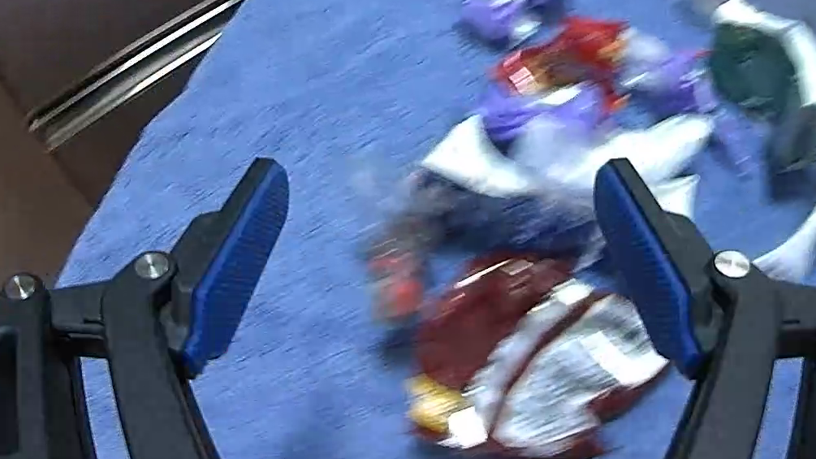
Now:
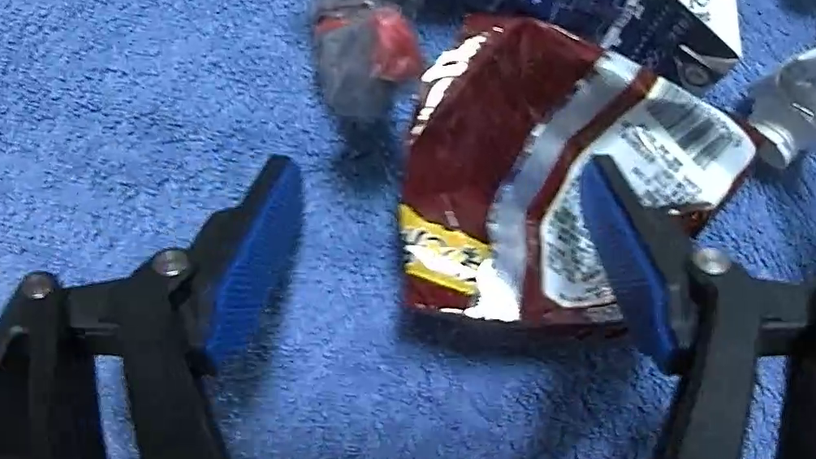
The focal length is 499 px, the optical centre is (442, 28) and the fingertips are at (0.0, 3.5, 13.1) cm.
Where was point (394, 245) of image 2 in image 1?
[414, 399]
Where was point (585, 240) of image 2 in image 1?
[540, 405]
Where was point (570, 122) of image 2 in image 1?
[532, 330]
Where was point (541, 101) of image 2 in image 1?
[514, 316]
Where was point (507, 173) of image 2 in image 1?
[487, 361]
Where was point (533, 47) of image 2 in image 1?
[508, 283]
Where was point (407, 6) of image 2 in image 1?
[433, 246]
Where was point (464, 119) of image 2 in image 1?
[457, 331]
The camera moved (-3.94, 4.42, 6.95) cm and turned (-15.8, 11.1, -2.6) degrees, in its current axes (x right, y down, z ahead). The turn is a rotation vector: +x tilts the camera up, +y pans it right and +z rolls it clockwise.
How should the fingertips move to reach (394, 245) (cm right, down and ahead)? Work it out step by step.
Same point in image 1: (414, 399)
Lens distortion: significant, but it mostly cancels in the depth
Corrected for the turn = (414, 399) rotated by (15.8, -11.1, 2.6) degrees = (313, 222)
Shift in x = 313 - 394 = -81 px
Pixels from centre = 313 - 442 = -129 px
Depth = (focal length * move right - pixels from centre * move ahead) / shift = (499 * (-3.94) - (-129) * 6.95) / (-81) = (-1966.06 - (-896.55)) / (-81) = -1069.51 / (-81) = 13.2 cm
Right of the camera: about -1.4 cm
Down from the camera: about 6.2 cm
Offset = (right, down, depth) - fingertips = (-1.4, 6.2, 13.2) - (0.0, 3.5, 13.1) = (-1.4, 2.7, 0.1) cm
Between the fingers? no
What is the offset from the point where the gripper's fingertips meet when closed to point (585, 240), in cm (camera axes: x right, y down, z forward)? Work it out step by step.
Same point in image 1: (540, 405)
Lens distortion: significant, but it mostly cancels in the depth
Corrected for the turn = (540, 405) rotated by (15.8, -11.1, 2.6) degrees = (423, 220)
Shift in x = 423 - 585 = -162 px
Pixels from centre = 423 - 442 = -19 px
Depth = (focal length * move right - pixels from centre * move ahead) / shift = (499 * (-3.94) - (-19) * 6.95) / (-162) = (-1966.06 - (-132.05)) / (-162) = -1834.01 / (-162) = 11.3 cm
Right of the camera: about 3.6 cm
Down from the camera: about 5.3 cm
Offset = (right, down, depth) - fingertips = (3.6, 5.3, 11.3) - (0.0, 3.5, 13.1) = (3.6, 1.8, -1.8) cm
Between the fingers? maybe
